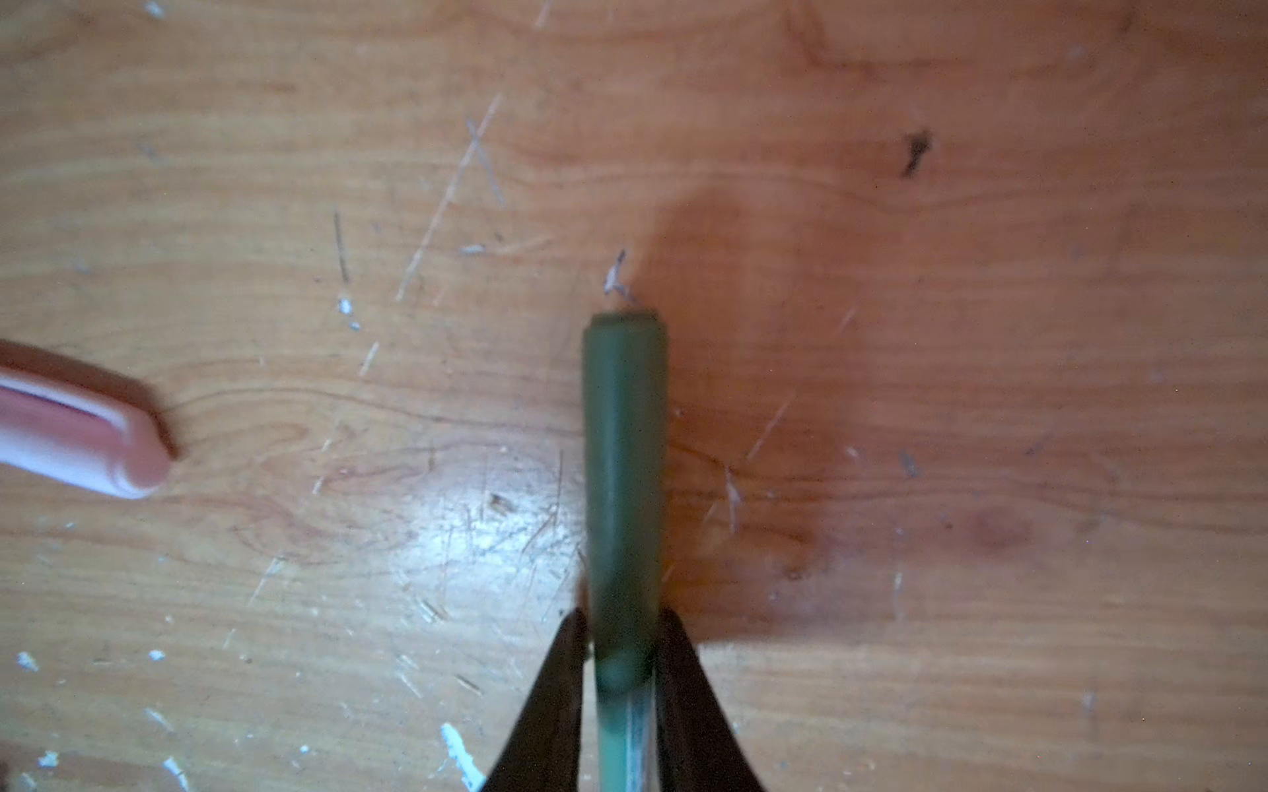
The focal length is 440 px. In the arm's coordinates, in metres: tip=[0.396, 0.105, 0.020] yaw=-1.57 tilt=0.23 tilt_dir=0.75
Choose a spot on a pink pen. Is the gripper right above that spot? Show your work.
Pink pen: pixel (103, 433)
Going straight down, the gripper lands at: (614, 636)
Error right in the picture ≈ -0.105 m
Error up in the picture ≈ 0.040 m
Picture right, in the arm's axes = (cos(yaw), sin(yaw)) = (cos(-1.57), sin(-1.57)) = (0.001, -1.000)
Picture up, in the arm's axes = (-sin(yaw), cos(yaw)) = (1.000, 0.001)
Move = error right × picture right + error up × picture up = -0.105 × (0.001, -1.000) + 0.040 × (1.000, 0.001) = (0.040, 0.105) m
Target = tip + move = (0.396, 0.105) + (0.040, 0.105) = (0.436, 0.210) m
Distance to move = √(0.040² + 0.105²) = 0.112 m
Lined up (within 0.02 m)? 0.112 ≥ 0.02, so no
